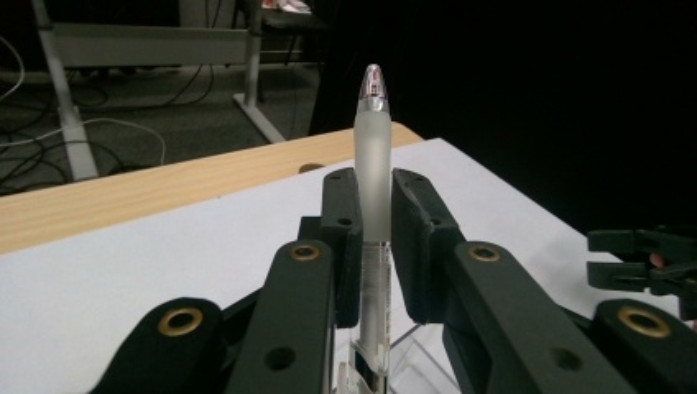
In the depth comparison of the surface at (235, 120) and the surface at (311, 43), the closer one is the surface at (235, 120).
The depth at the surface at (479, 150) is 106 cm.
Of the surface at (158, 119) and the surface at (581, 240), the one in front from the camera's view is the surface at (581, 240).
Comparing the surface at (120, 36) and the surface at (81, 327), the more distant object is the surface at (120, 36).
A straight line from the surface at (581, 240) to the surface at (120, 36) would be 162 cm long.
As the crow flies, the surface at (235, 120) to the surface at (311, 43) is 97 cm.
